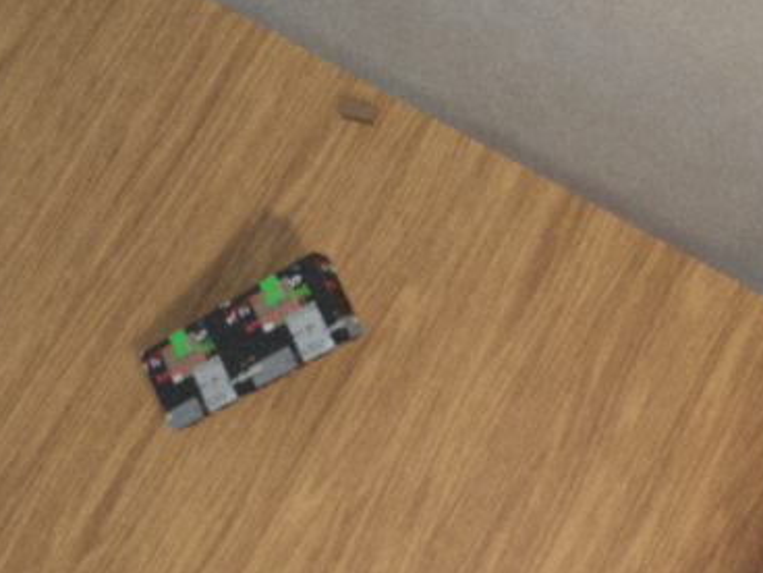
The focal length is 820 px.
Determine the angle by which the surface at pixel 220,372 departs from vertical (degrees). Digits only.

64

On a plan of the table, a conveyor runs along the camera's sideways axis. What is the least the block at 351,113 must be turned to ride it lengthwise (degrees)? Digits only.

14

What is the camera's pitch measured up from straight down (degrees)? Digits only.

10

